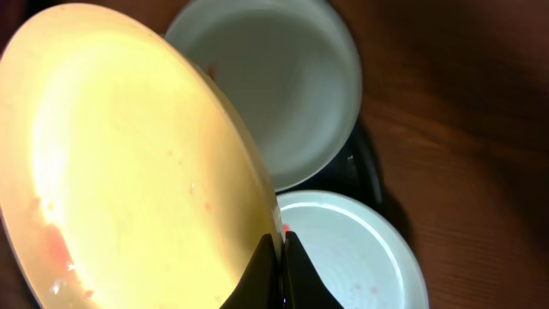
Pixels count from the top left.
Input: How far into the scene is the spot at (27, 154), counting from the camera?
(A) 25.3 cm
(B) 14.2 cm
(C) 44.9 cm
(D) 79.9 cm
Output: (B) 14.2 cm
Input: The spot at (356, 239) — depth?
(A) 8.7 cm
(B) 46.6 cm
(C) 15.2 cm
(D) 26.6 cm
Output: (D) 26.6 cm
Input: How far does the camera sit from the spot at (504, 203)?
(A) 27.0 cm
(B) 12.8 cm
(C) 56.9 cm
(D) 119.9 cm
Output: (A) 27.0 cm
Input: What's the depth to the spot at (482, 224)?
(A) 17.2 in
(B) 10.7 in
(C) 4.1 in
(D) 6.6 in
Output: (B) 10.7 in
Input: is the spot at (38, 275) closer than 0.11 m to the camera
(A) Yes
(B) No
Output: (B) No
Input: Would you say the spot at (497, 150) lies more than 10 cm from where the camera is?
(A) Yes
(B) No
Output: (A) Yes
